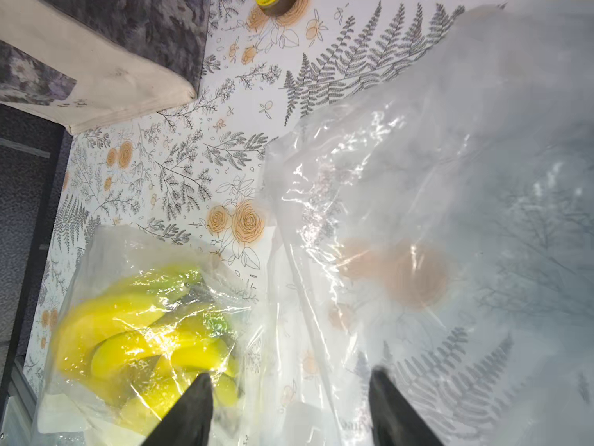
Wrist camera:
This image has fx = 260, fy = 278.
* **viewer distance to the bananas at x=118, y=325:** 8.0 inches
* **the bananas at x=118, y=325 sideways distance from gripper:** left 5.2 inches
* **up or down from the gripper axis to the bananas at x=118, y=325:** down
